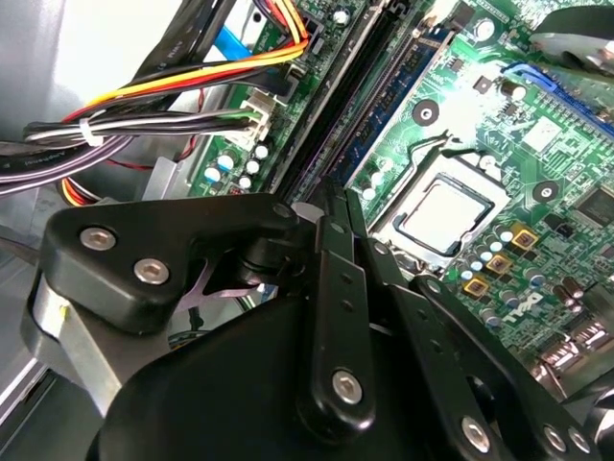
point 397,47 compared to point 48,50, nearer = Point 397,47
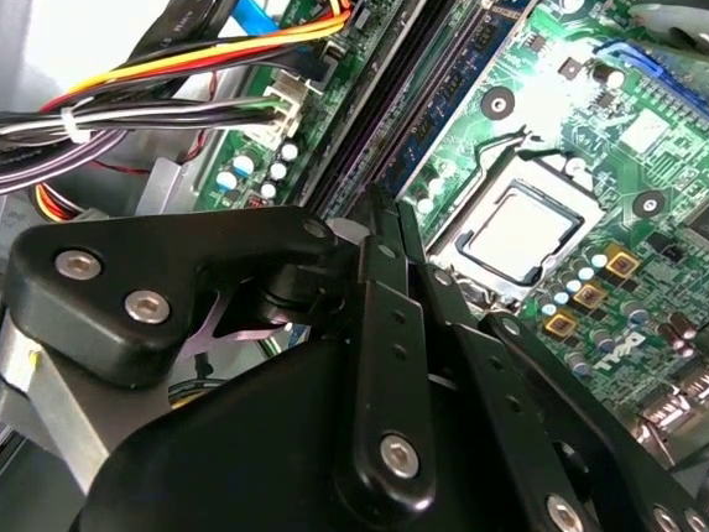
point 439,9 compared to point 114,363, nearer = Point 114,363
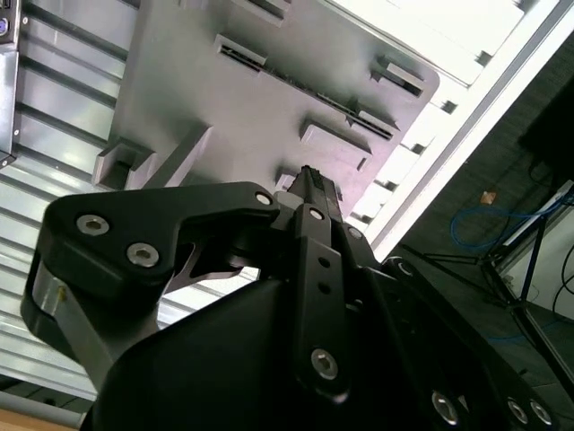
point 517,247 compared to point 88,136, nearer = Point 88,136
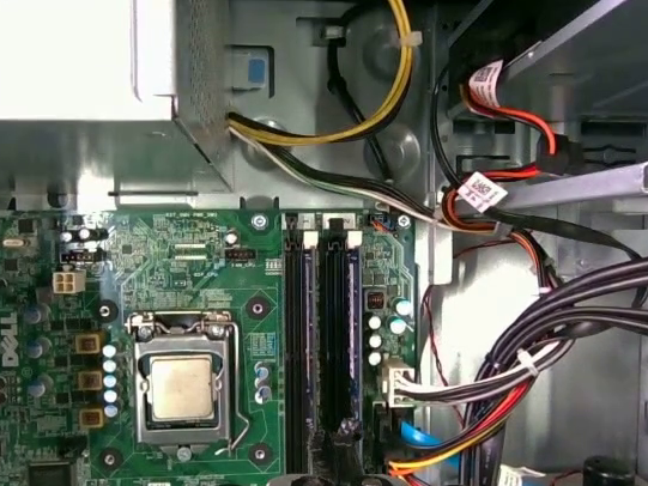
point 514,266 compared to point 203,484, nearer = Point 203,484
